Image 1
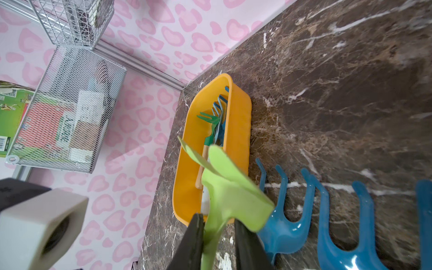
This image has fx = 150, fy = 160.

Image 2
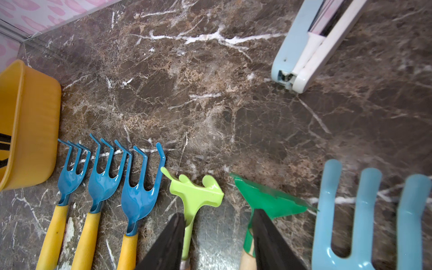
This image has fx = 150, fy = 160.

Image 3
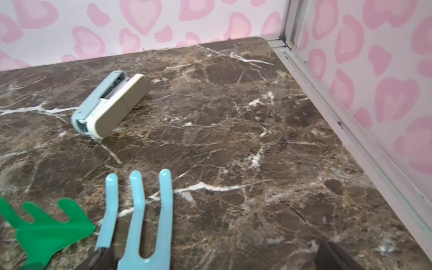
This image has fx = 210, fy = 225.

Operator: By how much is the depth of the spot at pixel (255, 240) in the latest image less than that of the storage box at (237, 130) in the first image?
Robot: 6.8 cm
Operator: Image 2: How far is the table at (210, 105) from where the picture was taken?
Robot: 19.8 cm
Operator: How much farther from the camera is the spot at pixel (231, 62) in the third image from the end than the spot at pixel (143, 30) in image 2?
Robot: 12.8 cm
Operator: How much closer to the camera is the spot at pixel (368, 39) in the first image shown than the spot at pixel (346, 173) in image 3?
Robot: 4.7 cm
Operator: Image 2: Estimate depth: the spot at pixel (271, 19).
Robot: 18.4 cm
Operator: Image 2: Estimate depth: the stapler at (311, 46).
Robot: 13.7 cm
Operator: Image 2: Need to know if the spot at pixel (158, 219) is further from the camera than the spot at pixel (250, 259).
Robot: Yep
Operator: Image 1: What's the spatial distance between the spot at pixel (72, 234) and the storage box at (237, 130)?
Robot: 20.3 cm
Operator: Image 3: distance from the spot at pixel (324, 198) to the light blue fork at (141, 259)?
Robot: 17.0 cm
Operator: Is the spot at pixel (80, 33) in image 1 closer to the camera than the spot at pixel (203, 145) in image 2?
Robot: Nope
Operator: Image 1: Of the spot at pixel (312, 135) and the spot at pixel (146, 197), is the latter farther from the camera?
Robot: Yep
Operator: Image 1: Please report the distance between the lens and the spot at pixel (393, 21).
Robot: 15.4 cm
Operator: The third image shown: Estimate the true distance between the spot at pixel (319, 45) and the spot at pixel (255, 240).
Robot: 36.7 cm
